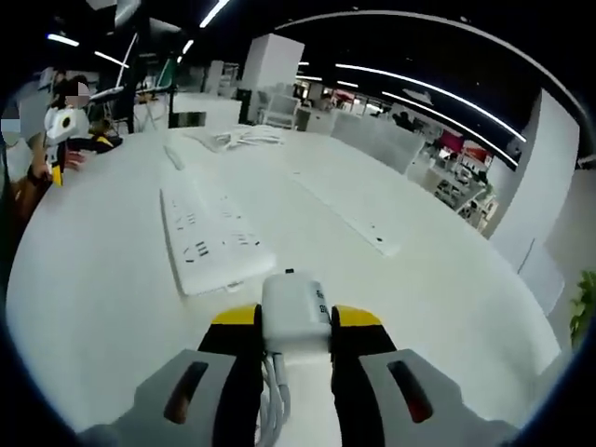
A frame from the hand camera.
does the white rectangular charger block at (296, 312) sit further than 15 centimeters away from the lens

No.

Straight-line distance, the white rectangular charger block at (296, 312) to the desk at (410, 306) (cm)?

Approximately 18.1 centimeters.

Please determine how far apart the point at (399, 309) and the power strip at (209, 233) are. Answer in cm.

Approximately 22.0 centimeters.

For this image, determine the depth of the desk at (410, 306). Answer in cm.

Approximately 19.5 centimeters.

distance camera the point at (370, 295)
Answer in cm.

Approximately 19.8 centimeters.

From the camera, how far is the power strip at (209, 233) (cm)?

Approximately 17.1 centimeters.

